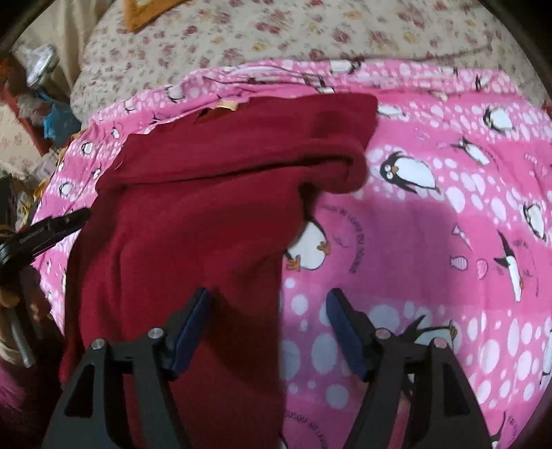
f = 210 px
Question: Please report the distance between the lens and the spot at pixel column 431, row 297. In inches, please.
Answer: 3.6 in

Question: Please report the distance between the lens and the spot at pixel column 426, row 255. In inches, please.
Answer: 4.1 in

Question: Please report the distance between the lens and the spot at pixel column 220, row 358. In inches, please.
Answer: 4.3 in

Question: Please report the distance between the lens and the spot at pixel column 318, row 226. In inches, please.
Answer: 5.6 in

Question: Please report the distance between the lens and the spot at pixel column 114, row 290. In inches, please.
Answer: 6.3 in

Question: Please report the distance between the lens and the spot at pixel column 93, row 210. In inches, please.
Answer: 10.2 in

